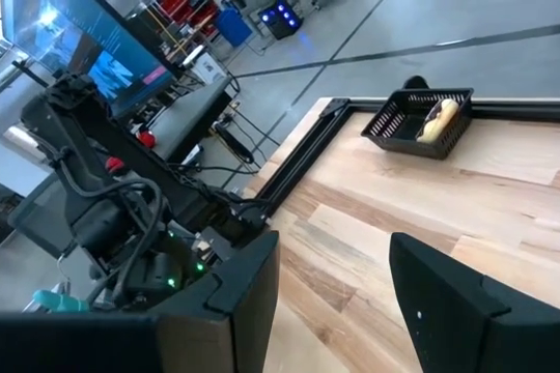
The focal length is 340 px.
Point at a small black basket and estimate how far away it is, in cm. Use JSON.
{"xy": [392, 130], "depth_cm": 61.6}
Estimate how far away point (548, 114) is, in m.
0.437
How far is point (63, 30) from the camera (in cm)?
92.3
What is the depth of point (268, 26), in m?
4.972
